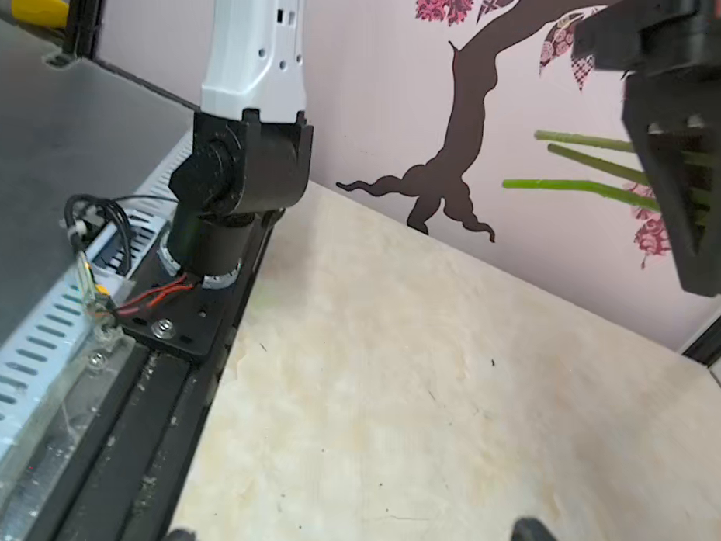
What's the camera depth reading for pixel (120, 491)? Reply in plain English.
I'd estimate 0.299 m.

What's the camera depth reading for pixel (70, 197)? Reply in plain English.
I'd estimate 0.443 m.

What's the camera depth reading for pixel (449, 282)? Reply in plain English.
I'd estimate 0.656 m.

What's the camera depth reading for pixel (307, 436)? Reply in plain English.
I'd estimate 0.385 m.

